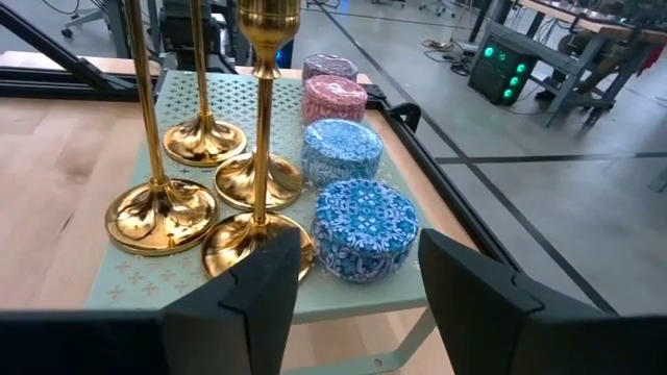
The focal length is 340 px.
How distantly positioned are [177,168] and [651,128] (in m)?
4.488

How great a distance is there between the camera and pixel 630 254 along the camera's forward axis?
5.932 feet

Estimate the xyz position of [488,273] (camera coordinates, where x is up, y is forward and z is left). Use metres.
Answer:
(-0.019, 0.074, -0.034)

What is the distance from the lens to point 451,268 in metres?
0.083

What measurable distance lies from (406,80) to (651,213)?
210.4 cm

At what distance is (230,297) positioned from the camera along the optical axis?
6.2 centimetres

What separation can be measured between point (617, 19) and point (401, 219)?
11.562ft

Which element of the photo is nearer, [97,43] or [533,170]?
[533,170]

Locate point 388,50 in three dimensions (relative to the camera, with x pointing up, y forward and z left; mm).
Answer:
(1559, 3892, -652)

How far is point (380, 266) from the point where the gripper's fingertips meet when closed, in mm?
81

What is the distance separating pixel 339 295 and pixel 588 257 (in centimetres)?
206.6

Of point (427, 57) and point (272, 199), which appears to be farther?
point (427, 57)

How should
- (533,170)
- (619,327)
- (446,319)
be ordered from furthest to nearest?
(533,170) → (446,319) → (619,327)

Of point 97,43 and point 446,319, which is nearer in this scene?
point 446,319

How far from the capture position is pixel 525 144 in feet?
8.640

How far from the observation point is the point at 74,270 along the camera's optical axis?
32.2 cm

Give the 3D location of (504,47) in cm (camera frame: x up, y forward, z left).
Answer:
(125.4, 304.5, -157.3)

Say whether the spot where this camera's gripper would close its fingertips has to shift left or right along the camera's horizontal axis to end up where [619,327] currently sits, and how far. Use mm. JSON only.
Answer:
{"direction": "right", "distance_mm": 25}

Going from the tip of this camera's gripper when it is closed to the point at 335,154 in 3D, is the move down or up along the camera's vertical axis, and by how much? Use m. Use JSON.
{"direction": "up", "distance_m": 0.041}

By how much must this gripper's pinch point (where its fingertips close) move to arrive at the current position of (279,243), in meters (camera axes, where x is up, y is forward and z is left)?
(0.003, -0.018, 0.024)

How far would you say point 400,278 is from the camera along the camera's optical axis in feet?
0.691

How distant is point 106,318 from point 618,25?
355.5 centimetres

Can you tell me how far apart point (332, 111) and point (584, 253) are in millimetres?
2012

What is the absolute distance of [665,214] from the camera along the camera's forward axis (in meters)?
2.168

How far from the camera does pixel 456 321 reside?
0.081 meters

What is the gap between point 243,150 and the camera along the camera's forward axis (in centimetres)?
28.5

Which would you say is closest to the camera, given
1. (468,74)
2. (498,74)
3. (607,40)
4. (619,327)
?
(619,327)
